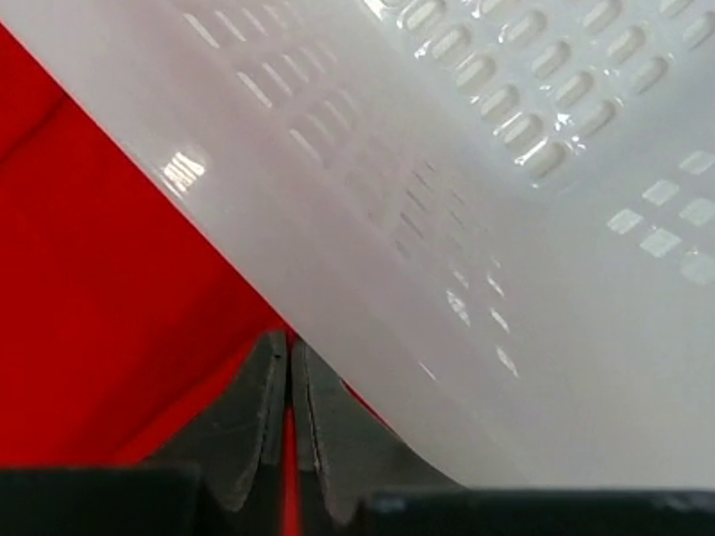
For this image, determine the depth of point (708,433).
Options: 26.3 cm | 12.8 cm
12.8 cm

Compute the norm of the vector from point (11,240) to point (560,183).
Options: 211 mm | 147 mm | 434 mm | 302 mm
147 mm

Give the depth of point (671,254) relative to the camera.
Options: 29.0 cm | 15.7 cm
15.7 cm

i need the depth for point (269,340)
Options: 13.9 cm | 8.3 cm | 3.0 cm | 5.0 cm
13.9 cm

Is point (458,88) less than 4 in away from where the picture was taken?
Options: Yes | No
No

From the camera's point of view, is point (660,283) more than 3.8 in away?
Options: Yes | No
Yes

